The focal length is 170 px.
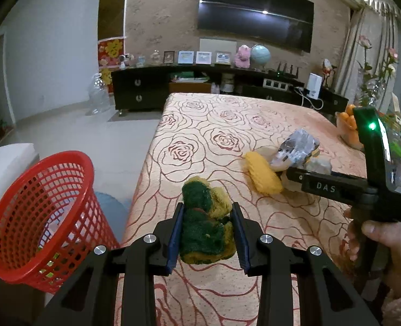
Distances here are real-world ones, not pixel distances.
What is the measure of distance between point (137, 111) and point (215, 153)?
1.42m

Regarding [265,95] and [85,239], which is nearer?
[85,239]

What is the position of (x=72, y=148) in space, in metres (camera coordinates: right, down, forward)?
(-0.973, -0.117, 1.000)

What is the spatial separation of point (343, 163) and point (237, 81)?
4.089ft

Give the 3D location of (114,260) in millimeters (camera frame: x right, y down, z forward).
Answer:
(-43, 47, 65)

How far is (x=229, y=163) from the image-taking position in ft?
0.93

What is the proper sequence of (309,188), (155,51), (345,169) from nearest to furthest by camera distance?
(309,188), (345,169), (155,51)

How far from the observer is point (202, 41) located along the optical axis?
1.35 metres

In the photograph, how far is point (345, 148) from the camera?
1.240ft

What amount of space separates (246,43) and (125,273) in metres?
1.89

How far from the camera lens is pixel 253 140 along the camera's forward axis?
0.35m

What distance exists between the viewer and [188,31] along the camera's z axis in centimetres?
128.9

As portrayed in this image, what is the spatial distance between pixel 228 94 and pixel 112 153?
1.14m

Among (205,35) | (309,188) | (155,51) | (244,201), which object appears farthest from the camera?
(205,35)

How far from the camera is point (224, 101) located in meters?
0.56

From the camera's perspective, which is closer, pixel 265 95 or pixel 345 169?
pixel 345 169

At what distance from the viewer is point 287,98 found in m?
1.26

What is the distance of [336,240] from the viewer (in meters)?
0.16

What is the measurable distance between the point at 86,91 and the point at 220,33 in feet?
5.48

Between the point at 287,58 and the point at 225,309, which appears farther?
the point at 287,58

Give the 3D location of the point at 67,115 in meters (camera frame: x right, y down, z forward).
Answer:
(-1.670, -0.599, 1.537)

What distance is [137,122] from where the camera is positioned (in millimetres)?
1295

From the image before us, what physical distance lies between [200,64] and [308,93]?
1.02 metres
